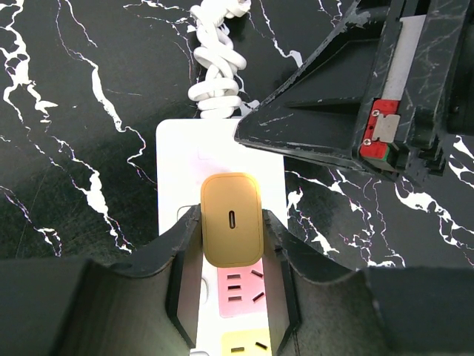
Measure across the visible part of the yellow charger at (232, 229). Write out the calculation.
Real size ≈ 4.3 cm
Opposite edges: (229, 172), (234, 266)
Size in pixels = √((234 - 229)² + (266 - 172)²) = 94 px
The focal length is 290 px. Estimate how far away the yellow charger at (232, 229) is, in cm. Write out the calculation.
Distance = focal length · real size / size in pixels = 290 · 4.3 / 94 = 13.3 cm
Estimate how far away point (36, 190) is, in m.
0.186
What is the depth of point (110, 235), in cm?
19.0
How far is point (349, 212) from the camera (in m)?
0.217
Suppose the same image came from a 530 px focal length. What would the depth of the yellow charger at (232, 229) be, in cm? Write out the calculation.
Distance = focal length · real size / size in pixels = 530 · 4.3 / 94 = 24.2 cm
